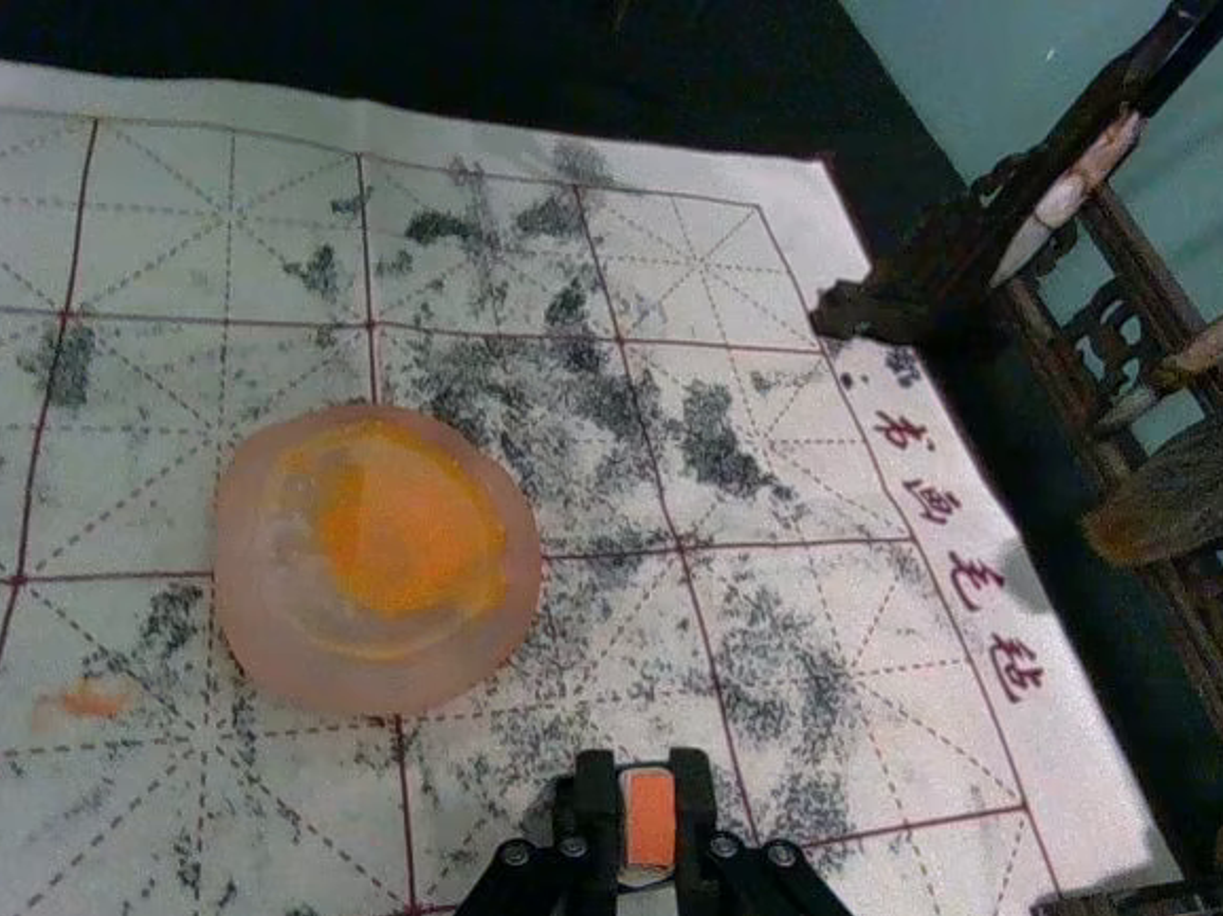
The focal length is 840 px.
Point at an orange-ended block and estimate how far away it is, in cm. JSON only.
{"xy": [652, 819], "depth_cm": 15.2}
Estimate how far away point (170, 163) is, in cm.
32.5
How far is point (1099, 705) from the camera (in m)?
0.301
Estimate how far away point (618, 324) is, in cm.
34.5
